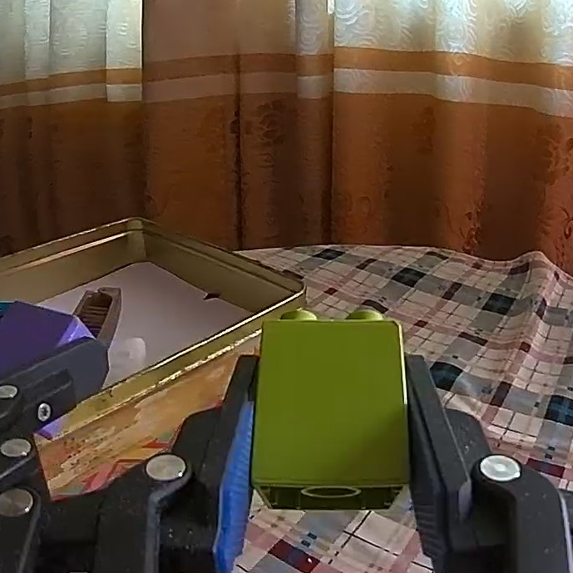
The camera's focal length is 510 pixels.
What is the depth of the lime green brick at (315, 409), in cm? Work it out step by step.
True size ≈ 3.1 cm
Opposite edges: (254, 409), (406, 409)
Size in the image = 406 − 254 = 152 px
Distance from the camera = focal length × true size ÷ size in the image = 510 × 3.1 ÷ 152 = 10.4 cm
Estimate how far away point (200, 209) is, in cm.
82.8
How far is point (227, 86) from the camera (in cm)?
78.5
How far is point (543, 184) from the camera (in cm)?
61.8
